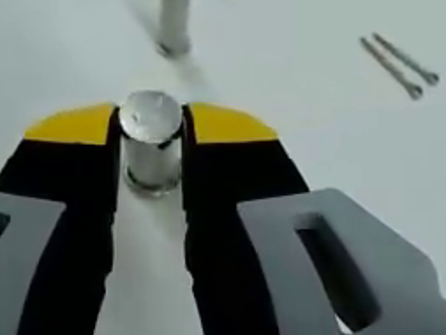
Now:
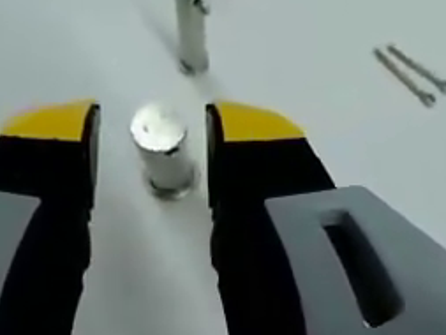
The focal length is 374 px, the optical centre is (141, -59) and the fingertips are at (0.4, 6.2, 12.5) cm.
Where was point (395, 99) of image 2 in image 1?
[382, 90]
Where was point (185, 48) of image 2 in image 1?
[166, 29]
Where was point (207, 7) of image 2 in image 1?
out of view
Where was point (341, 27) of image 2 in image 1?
[326, 13]
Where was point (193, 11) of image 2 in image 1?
out of view
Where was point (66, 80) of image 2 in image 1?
[36, 58]
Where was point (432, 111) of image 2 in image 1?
[419, 104]
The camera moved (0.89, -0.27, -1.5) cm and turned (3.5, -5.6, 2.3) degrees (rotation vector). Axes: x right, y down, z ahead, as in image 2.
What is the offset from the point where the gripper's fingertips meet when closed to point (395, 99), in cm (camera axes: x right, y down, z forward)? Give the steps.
Same point in image 1: (382, 90)
Lens distortion: too large to triangulate
Depth ≈ 15.7 cm
Right of the camera ≈ 13.9 cm
Down from the camera ≈ 8.7 cm
From the fingertips = (right, down, depth) - fingertips = (13.9, 8.7, 15.7) - (0.4, 6.2, 12.5) = (13.5, 2.5, 3.2) cm
Between the fingers? no
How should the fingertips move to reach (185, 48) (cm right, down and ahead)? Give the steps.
Same point in image 1: (166, 29)
Lens distortion: small
Corrected for the turn = (166, 29) rotated by (-3.5, 5.6, -2.3) degrees = (208, 53)
Shift in x = 208 - 185 = 23 px
Pixels from centre = 208 - 141 = 67 px
Depth = (focal length × move right - pixels from centre × move ahead) / shift = (374 × 0.89 - 67 × (-1.5)) / 23 = (332.86 - (-100.5)) / 23 = 433.36 / 23 = 18.8 cm
Right of the camera ≈ 2.3 cm
Down from the camera ≈ 5.6 cm
From the fingertips = (right, down, depth) - fingertips = (2.3, 5.6, 18.8) - (0.4, 6.2, 12.5) = (1.9, -0.6, 6.3) cm
Between the fingers? no
